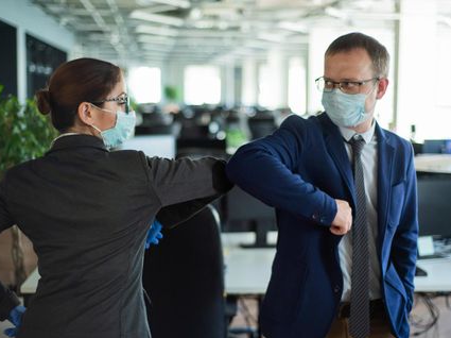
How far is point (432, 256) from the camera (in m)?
3.260
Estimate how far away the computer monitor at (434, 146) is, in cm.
409.4
